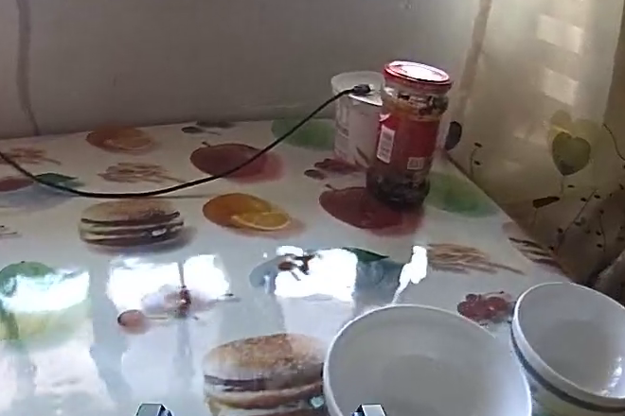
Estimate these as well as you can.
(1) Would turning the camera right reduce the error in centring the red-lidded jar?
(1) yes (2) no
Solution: 1
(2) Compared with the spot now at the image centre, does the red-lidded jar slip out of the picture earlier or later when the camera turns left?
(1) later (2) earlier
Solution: 2
